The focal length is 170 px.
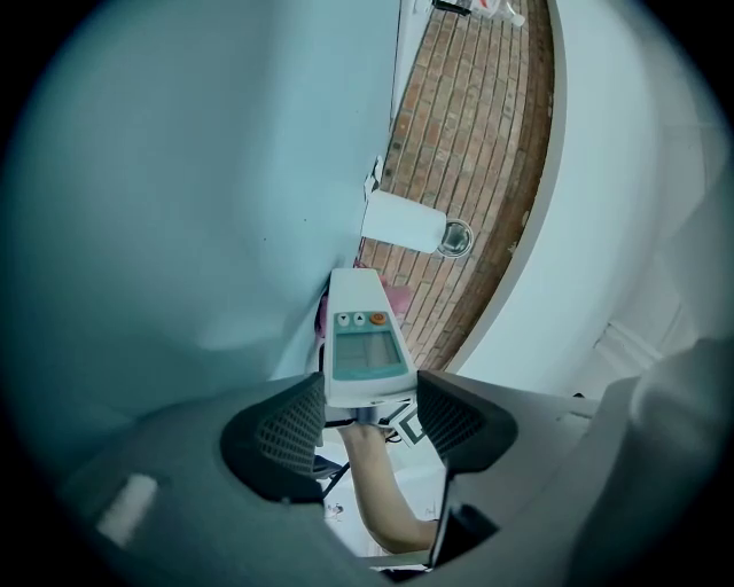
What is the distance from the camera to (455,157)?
21.65 inches

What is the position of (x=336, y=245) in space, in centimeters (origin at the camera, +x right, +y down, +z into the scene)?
(-4.2, -5.5, 21.5)

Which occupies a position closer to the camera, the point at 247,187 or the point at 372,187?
the point at 247,187

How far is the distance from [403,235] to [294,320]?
400 mm

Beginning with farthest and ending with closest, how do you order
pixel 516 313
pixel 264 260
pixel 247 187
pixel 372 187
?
pixel 516 313 > pixel 372 187 > pixel 264 260 > pixel 247 187

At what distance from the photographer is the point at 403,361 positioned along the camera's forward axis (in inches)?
3.82

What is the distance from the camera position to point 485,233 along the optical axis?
26.28 inches

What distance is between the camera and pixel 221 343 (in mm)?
51

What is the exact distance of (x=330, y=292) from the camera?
0.456 ft

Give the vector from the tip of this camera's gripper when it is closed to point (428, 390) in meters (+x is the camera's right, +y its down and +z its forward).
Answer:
(0.022, -0.002, -0.032)

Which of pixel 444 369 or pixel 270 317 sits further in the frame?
pixel 444 369

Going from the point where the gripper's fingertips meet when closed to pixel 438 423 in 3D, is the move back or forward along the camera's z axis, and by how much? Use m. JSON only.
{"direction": "back", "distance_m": 0.042}

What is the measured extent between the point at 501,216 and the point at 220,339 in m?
0.930

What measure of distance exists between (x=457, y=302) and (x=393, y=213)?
597 mm

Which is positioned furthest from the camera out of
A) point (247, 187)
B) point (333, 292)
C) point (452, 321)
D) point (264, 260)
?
point (452, 321)

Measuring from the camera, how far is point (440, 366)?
1.011 m

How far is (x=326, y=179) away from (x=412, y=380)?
142mm

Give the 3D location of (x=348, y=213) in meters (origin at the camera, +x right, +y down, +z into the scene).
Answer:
(-0.029, -0.104, 0.226)

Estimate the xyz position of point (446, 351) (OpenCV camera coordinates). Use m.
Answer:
(0.462, 0.374, 0.955)

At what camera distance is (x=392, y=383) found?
0.087 metres

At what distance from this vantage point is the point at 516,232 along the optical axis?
2.123ft

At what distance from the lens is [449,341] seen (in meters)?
0.920

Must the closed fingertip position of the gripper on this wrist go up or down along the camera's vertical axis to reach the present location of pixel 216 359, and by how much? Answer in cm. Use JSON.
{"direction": "up", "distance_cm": 2.8}

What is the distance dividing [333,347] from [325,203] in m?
0.106

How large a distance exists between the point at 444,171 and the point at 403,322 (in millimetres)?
719

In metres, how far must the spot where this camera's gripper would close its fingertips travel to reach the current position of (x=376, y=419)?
0.093

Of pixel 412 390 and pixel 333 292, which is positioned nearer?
pixel 412 390
